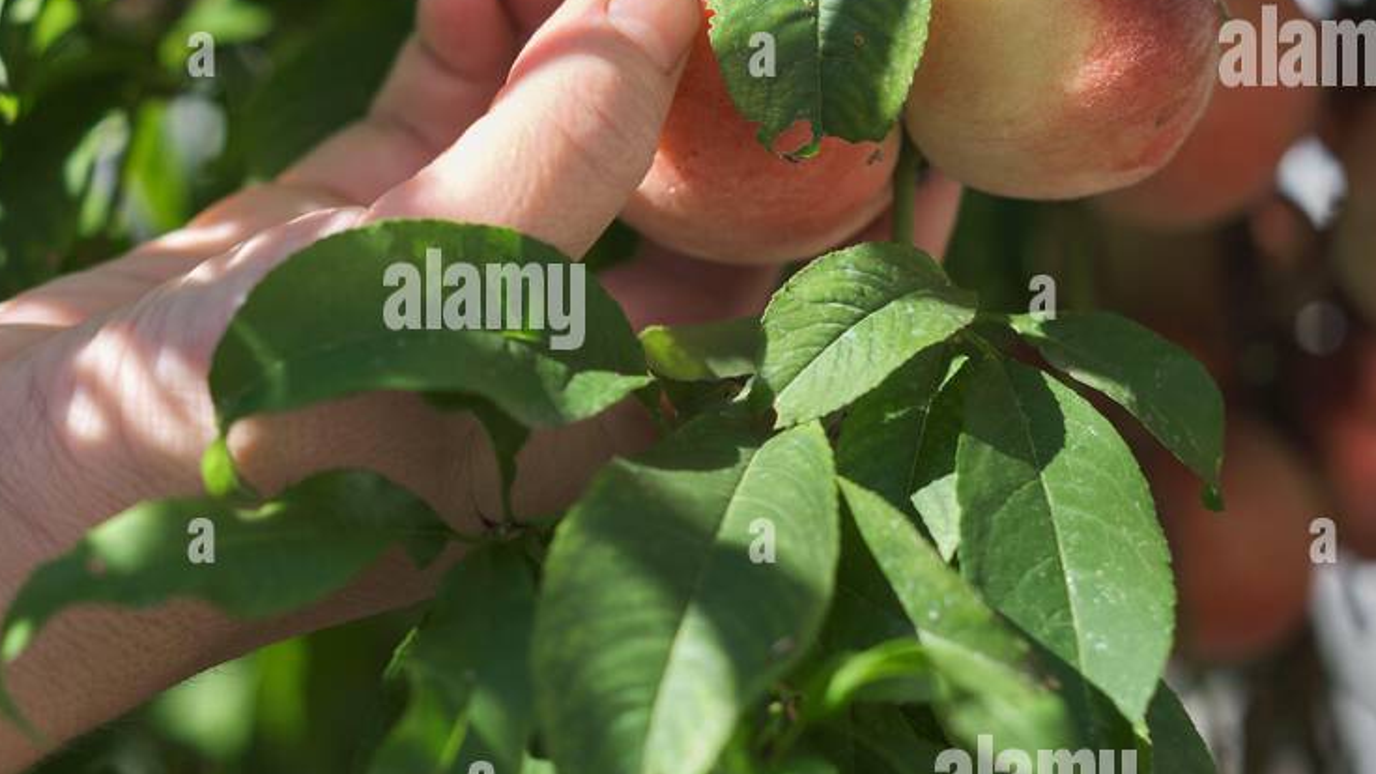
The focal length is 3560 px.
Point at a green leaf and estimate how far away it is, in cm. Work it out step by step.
Position in the image: (427, 328)
Endpoints: (232, 324), (630, 333)
Span in the image = sqrt((630 - 232)^2 + (333 - 324)^2) = 398 px
Actual span: about 6.4 cm
Distance from the camera = focal length * actual span / span in the image = 3560 * 6.4 / 398 = 57.2 cm
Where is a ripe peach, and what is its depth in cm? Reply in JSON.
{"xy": [726, 148], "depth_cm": 67.8}
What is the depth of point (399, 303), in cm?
57.1
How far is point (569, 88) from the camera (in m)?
0.642
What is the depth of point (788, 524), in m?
0.550
